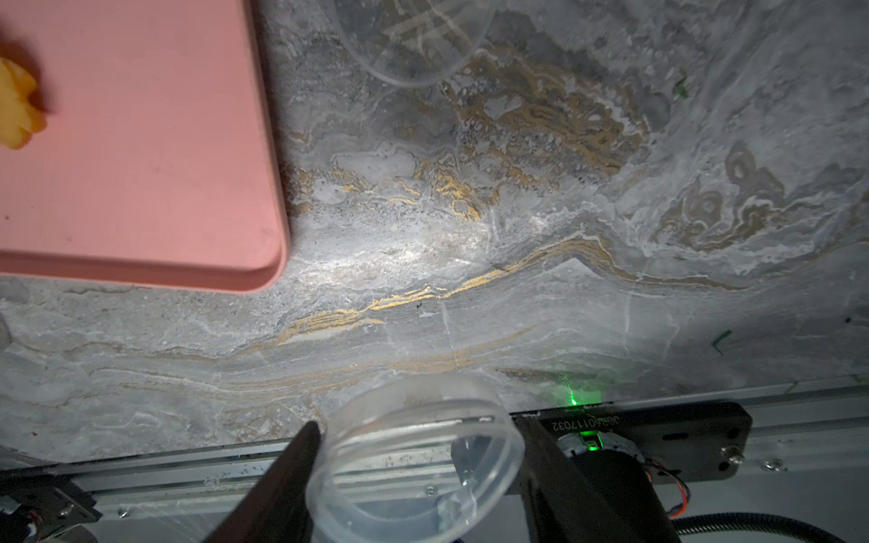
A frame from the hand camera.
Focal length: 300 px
**Which way, and how far, should the hand shift sideways to be centered on the pink tray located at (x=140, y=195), in mm? Format: JSON Use signs: + is right.**
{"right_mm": -154}

**With 60 millimetres more along my pointing direction, would I still be short of the pink tray? Format: JSON**
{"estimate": true}

